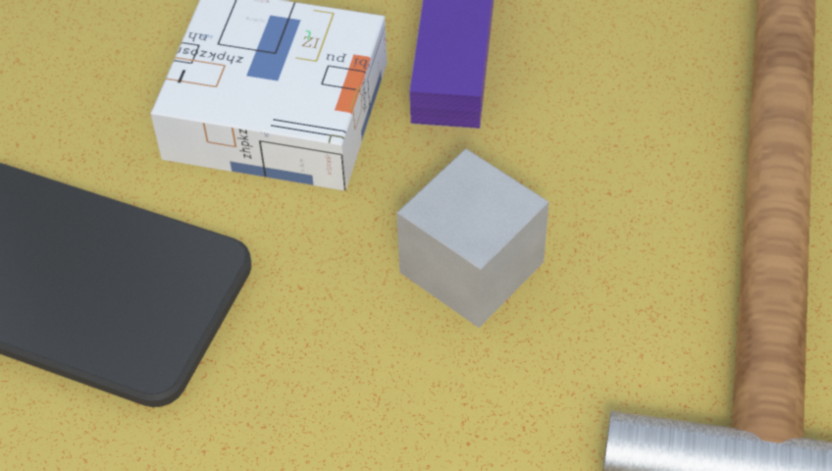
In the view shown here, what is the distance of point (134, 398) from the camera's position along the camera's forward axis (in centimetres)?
55.5

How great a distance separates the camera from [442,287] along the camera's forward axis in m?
0.574

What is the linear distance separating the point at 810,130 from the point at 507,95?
126 millimetres

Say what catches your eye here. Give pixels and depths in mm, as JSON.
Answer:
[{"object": "cube", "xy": [472, 236], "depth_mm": 552}]

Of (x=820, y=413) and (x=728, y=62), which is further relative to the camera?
(x=728, y=62)

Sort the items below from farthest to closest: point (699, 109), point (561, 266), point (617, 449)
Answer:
1. point (699, 109)
2. point (561, 266)
3. point (617, 449)

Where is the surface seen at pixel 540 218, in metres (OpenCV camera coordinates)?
(0.046, -0.006, 0.563)

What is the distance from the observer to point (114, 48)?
0.665 m

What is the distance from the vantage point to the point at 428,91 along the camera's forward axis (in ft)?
2.033

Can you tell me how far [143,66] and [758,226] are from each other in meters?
0.270

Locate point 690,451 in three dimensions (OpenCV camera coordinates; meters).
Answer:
(0.093, 0.073, 0.514)

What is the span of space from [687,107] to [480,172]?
0.117 m

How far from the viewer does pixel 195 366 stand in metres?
0.564

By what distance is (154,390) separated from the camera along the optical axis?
55.3cm

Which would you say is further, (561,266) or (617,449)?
(561,266)

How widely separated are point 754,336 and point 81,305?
25.0cm

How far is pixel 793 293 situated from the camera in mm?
553

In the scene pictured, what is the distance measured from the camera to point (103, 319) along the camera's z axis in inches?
22.50
